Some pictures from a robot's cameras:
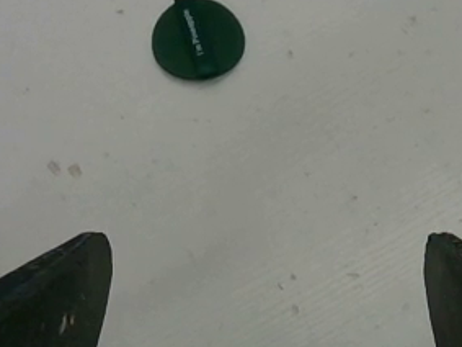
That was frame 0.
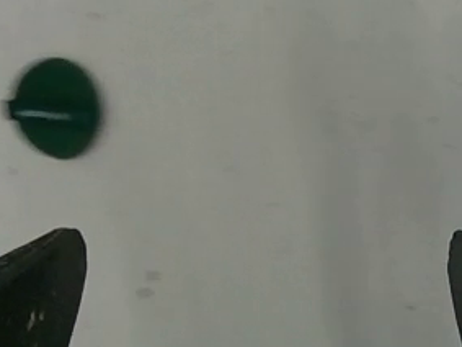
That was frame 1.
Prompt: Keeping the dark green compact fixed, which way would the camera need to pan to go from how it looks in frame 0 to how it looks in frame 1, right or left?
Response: right

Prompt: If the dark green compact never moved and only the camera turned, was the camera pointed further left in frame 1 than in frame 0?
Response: no

